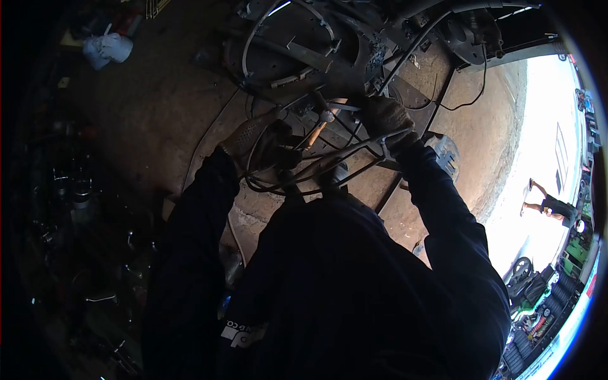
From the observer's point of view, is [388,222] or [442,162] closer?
[442,162]

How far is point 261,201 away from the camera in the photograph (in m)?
1.332

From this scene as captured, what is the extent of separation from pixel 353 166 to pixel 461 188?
108.5cm

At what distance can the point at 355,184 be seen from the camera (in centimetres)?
126.2

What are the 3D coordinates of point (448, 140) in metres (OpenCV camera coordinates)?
(0.711, -0.283, 0.772)

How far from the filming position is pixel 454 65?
1.000 metres

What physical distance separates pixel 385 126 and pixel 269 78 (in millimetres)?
257

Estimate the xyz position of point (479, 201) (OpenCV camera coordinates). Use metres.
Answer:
(1.903, 0.065, 1.545)

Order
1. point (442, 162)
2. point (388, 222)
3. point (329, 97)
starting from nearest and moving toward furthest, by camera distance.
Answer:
point (329, 97) → point (442, 162) → point (388, 222)

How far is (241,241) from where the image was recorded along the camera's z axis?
1.420m

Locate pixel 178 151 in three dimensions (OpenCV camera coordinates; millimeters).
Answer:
(-1011, -348, 1247)

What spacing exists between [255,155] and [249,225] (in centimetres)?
112.2

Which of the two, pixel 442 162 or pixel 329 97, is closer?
pixel 329 97

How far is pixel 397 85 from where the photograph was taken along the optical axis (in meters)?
0.623

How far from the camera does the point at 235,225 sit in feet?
4.490

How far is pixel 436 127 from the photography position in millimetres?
1158

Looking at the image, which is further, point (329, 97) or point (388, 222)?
point (388, 222)

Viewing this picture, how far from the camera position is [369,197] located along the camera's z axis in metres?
1.282

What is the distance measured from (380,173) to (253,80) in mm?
1085

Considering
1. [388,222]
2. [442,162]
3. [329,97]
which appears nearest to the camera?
[329,97]

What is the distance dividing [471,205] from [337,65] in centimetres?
205.3

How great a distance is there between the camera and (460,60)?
3.214 ft

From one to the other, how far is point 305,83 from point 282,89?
0.049 meters
